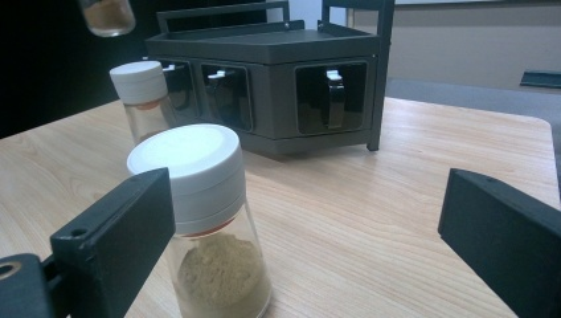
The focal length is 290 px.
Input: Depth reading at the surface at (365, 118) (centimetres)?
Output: Approximately 36.2 cm.
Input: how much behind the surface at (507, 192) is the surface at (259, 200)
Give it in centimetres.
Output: 25.3 cm more distance.
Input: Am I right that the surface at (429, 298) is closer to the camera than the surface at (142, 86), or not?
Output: yes
